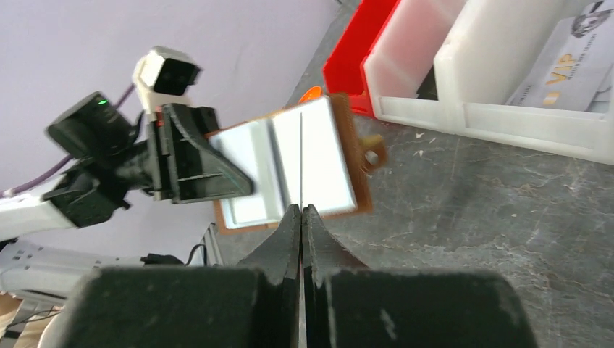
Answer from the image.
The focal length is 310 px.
Which object lies further away from the lens, the spot at pixel (x=367, y=199) or the spot at pixel (x=50, y=93)?

the spot at pixel (x=50, y=93)

what is distance between the spot at pixel (x=30, y=270) and the spot at pixel (x=519, y=156)
I need it in inches.

about 24.5 in

Between the spot at pixel (x=519, y=156) and the spot at pixel (x=425, y=218), which is nearer the lens?

the spot at pixel (x=519, y=156)

Along the viewing direction, how far away is the spot at pixel (x=144, y=67) in inches?

about 12.3 in

What is the true 3D distance from the spot at pixel (x=144, y=67) to the spot at pixel (x=425, y=218) in inches?

about 12.3 in

